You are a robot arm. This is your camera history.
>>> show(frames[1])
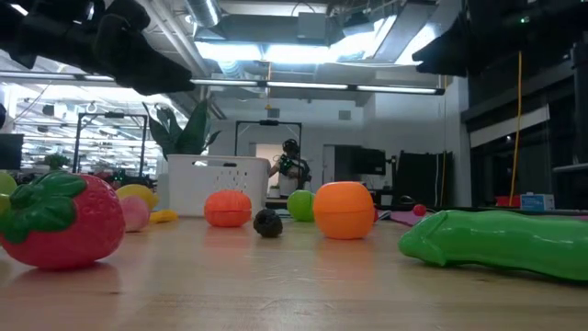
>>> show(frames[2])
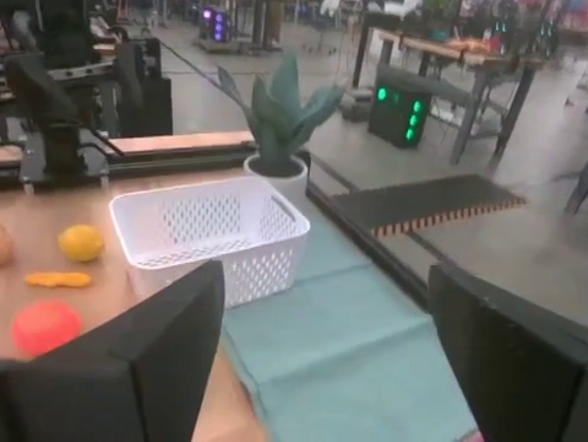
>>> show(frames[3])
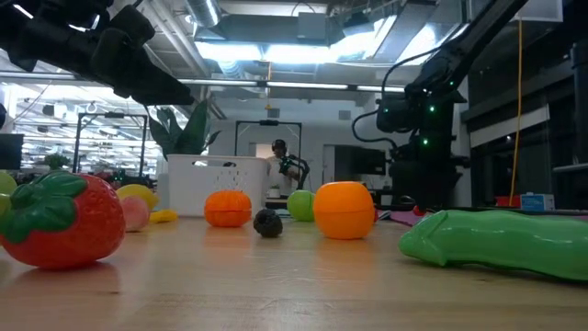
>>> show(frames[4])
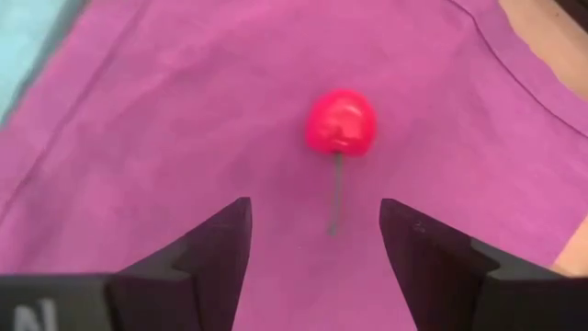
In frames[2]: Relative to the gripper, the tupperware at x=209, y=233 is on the left.
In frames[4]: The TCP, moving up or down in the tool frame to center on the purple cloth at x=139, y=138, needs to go 27 mm up.
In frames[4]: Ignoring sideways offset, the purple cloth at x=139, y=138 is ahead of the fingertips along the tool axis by 5 mm.
